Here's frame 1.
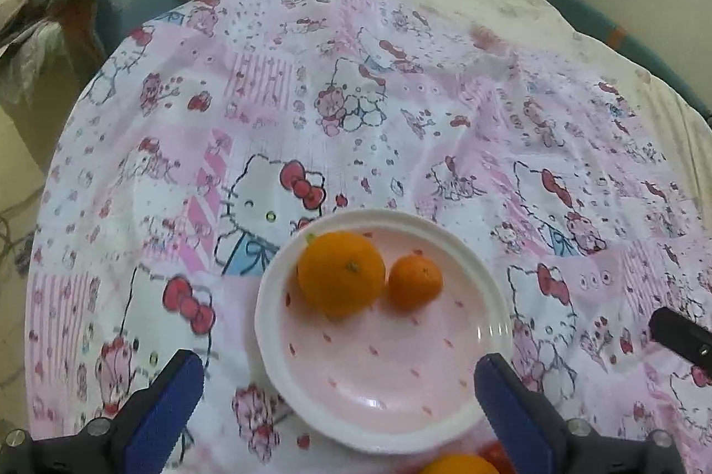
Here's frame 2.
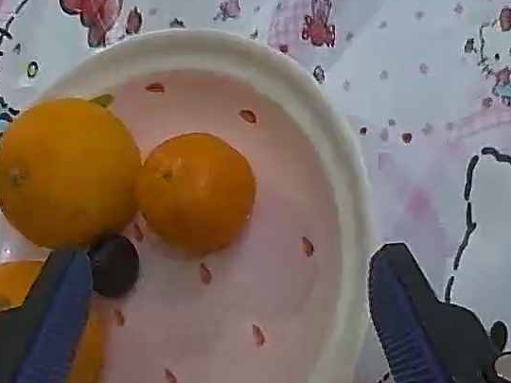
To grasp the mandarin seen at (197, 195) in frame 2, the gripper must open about 4.4cm.
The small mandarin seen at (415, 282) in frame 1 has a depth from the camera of 25.4cm.
